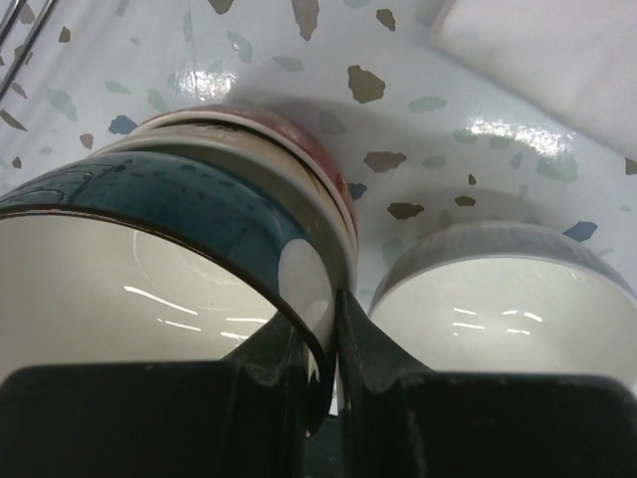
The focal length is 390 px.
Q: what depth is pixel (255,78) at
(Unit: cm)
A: ~19.1 cm
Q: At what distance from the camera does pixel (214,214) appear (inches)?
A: ~3.7 in
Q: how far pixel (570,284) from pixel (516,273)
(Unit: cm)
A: ~2.7 cm
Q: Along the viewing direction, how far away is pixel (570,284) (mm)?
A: ~203 mm
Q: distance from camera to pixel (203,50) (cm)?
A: ~18.9 cm
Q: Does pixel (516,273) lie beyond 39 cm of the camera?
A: No
